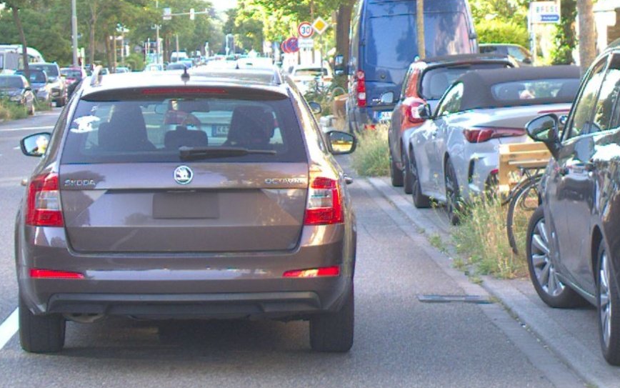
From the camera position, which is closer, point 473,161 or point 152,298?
point 152,298

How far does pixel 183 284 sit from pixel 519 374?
5.85ft

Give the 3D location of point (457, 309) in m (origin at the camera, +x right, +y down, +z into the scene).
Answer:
(0.90, 0.70, 15.06)

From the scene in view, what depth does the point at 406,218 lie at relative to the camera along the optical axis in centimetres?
2422

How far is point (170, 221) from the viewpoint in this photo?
11425 millimetres

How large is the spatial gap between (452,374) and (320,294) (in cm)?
90

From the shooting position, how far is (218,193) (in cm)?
1140

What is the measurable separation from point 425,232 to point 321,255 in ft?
35.3

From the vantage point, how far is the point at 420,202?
2648 centimetres

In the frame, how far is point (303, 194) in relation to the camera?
11.5 m

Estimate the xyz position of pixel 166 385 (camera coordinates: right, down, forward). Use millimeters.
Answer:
(-675, 896, 11597)

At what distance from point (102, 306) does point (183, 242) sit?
0.48 metres

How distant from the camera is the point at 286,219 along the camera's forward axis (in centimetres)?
1154

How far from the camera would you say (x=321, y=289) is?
1152 cm

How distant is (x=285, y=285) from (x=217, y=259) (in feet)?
1.12

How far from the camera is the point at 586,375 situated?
12.1m

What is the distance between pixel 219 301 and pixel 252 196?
1.67ft

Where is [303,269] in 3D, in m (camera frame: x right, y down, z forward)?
(-0.03, 0.35, 11.46)

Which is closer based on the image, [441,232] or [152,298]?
[152,298]

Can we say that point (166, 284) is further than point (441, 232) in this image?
No

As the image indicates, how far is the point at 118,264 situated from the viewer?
11.4 metres
